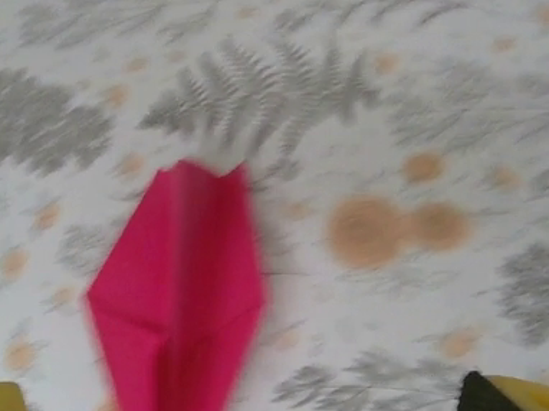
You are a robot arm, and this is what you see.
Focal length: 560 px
| pixel of the paper plane | 180,338 |
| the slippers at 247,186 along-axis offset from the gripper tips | Not in this picture |
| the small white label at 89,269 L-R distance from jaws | No small white label in this image |
